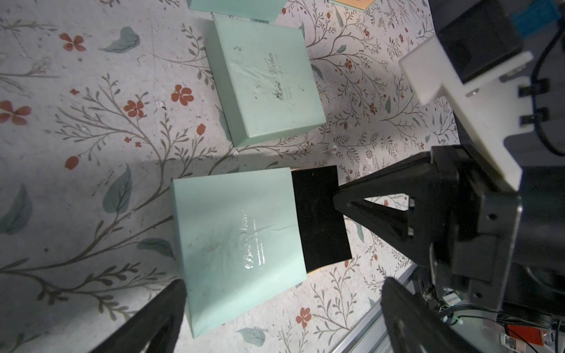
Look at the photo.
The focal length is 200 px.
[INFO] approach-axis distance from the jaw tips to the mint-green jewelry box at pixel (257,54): 5.2 inches
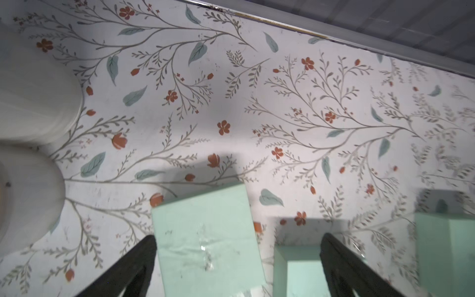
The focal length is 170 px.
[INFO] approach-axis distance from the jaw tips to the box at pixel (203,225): 1.9 inches
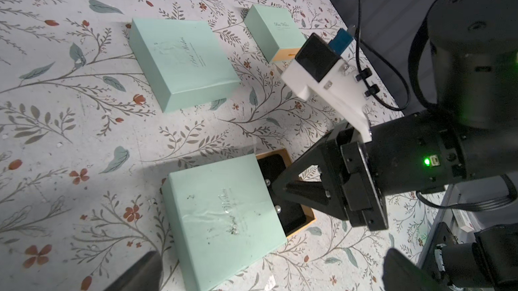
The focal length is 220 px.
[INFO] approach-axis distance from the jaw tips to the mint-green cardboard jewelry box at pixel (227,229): 3.0 inches
